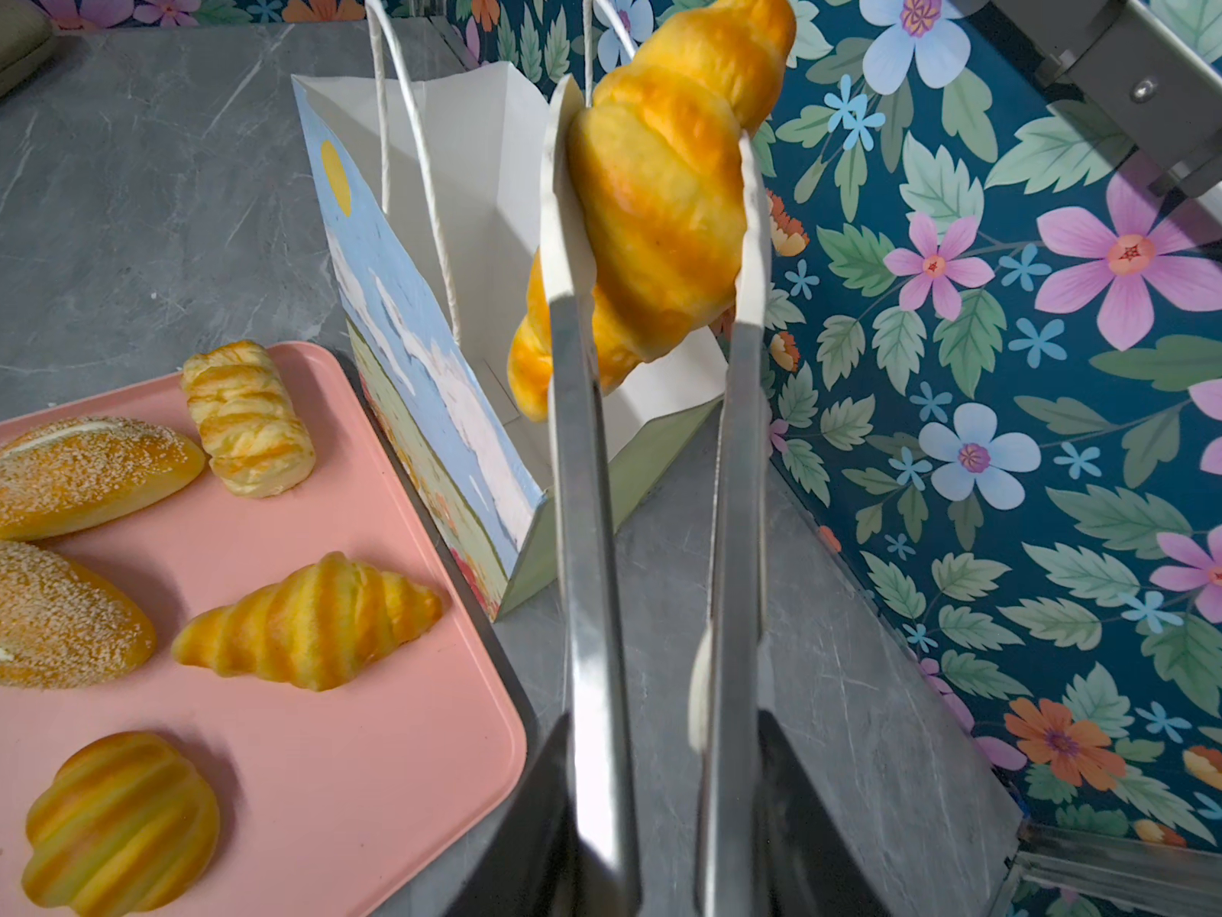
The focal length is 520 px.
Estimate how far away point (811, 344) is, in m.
0.49
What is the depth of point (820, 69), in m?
0.39
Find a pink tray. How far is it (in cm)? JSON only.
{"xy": [354, 775], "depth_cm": 33.9}
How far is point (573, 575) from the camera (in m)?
0.07
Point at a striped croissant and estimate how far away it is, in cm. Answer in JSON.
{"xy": [318, 625], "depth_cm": 32.7}
